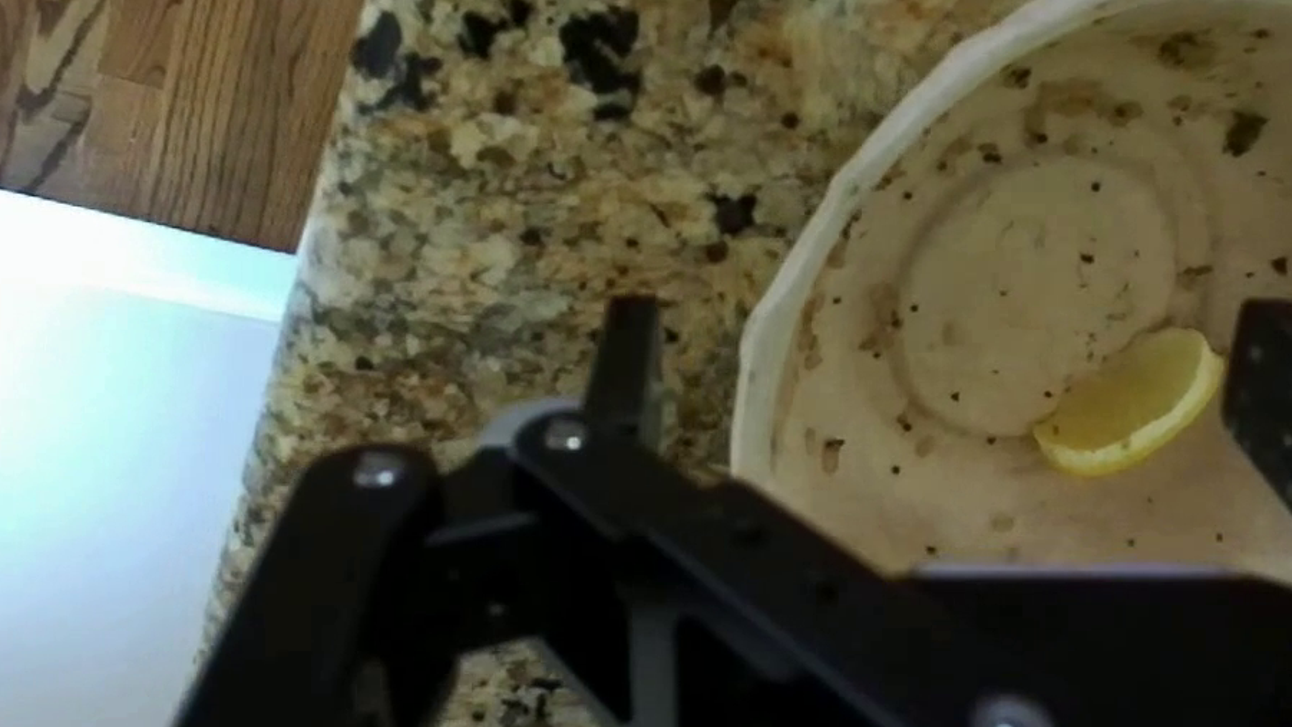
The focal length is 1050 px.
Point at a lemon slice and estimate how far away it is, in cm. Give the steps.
Position in the image: (1126, 409)
Edges: (1051, 461), (1210, 349)
Apparent span = sqrt((1210 - 1051)^2 + (461 - 349)^2) = 194 px
Physical span: about 5.3 cm
Depth = focal length * physical span / apparent span = 1050 * 5.3 / 194 = 28.7 cm
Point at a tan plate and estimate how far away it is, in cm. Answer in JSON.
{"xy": [1228, 129], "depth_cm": 27.1}
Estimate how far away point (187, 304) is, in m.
1.02
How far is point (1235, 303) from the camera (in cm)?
29.7
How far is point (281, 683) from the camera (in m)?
0.08
